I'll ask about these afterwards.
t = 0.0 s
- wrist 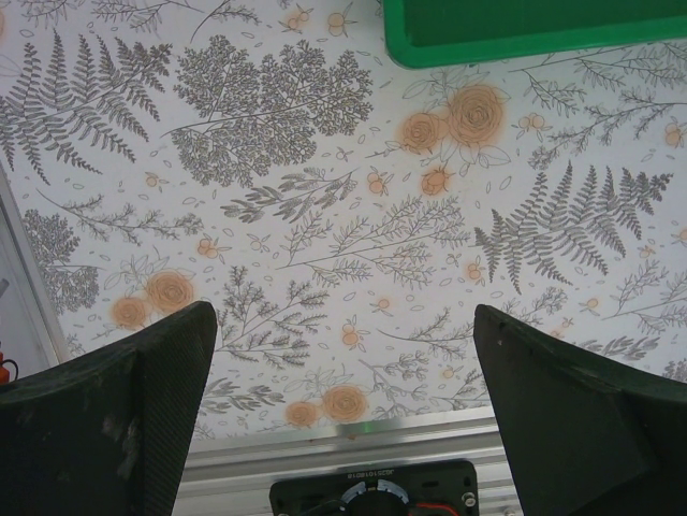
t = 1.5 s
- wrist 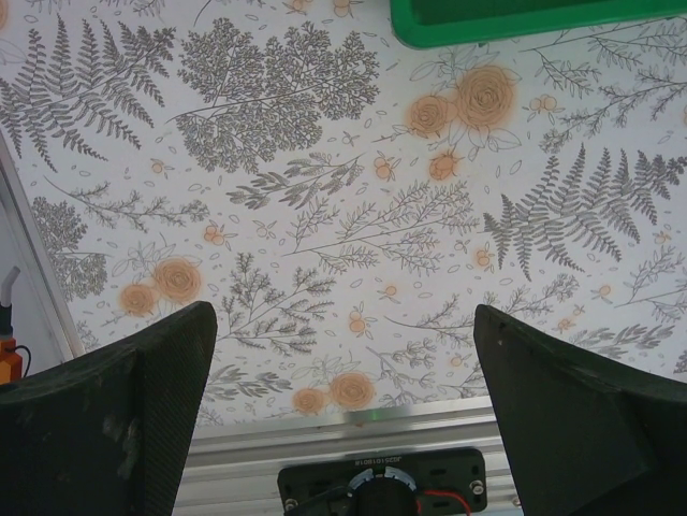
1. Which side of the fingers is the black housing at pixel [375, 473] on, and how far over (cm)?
right 3.4 cm
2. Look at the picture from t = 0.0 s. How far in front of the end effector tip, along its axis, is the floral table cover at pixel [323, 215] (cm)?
16.1 cm
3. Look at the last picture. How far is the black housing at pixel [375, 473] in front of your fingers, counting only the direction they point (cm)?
2.0 cm
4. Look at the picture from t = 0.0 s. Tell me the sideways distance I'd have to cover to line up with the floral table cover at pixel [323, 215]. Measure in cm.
left 1.6 cm
